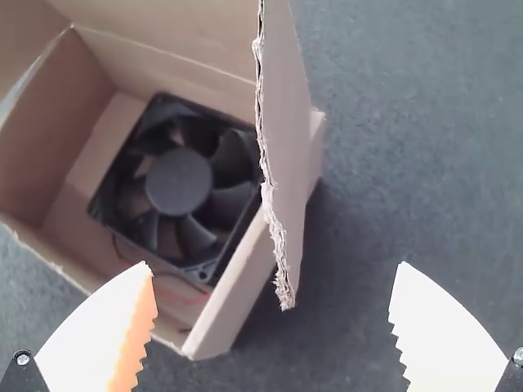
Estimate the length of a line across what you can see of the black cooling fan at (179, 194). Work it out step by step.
Real span ~ 9.3 cm
Edge pixels: (147, 252), (224, 115)
Span in the image = sqrt((224 - 147)**2 + (252 - 115)**2) = 157 px
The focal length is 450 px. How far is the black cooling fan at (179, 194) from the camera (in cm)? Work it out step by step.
Distance = focal length * real span / span in the image = 450 * 9.3 / 157 = 26.7 cm
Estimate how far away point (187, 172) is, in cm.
26.0
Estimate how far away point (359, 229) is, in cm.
27.7
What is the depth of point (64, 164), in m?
0.297
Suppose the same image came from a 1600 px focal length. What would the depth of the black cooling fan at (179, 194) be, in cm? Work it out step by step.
Distance = focal length * real span / span in the image = 1600 * 9.3 / 157 = 94.8 cm
